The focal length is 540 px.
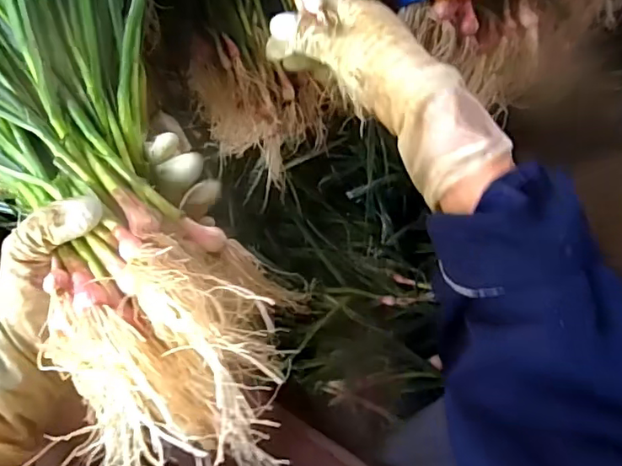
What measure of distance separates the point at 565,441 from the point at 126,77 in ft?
1.003

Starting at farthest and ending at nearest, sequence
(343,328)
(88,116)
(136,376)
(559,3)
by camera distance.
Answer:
1. (343,328)
2. (559,3)
3. (88,116)
4. (136,376)

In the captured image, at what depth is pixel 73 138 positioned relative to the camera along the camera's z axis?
0.304 meters

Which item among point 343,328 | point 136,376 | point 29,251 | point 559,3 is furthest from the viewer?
point 343,328

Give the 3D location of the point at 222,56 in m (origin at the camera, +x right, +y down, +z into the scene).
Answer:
(-0.080, -0.156, 0.455)

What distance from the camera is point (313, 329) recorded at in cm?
65.4

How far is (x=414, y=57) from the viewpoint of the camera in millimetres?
347

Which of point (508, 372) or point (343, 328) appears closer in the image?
point (508, 372)

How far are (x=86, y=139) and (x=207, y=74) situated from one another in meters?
0.190

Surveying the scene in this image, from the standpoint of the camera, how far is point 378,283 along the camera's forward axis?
0.679 m

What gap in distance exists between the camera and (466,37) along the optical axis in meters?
0.478

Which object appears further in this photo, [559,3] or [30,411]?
[559,3]

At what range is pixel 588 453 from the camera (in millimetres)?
274

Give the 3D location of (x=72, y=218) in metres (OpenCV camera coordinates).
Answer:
(-0.130, -0.008, 0.275)

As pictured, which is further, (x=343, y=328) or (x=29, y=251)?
(x=343, y=328)

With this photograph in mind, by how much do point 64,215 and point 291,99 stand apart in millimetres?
262

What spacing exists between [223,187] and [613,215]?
14.69 inches

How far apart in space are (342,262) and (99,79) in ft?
1.377

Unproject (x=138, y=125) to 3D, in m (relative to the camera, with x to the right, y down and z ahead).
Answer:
(-0.111, -0.069, 0.327)

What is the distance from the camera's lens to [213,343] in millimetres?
254

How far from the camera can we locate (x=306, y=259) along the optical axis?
67.8cm

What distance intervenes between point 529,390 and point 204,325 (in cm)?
16.4

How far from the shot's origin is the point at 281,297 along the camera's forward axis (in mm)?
355
